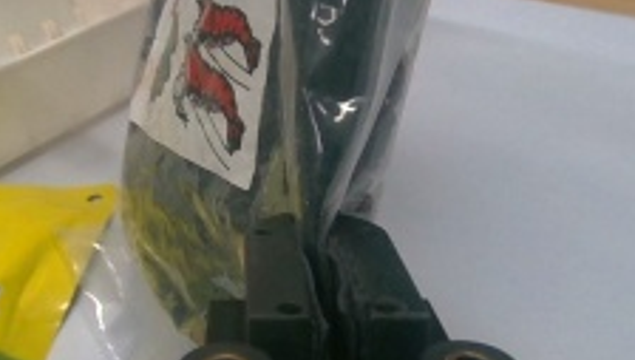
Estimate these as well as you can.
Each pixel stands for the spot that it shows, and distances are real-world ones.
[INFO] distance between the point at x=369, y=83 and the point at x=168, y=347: 13.7 cm
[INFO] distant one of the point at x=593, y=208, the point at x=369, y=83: the point at x=593, y=208
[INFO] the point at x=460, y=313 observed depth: 20.4 cm
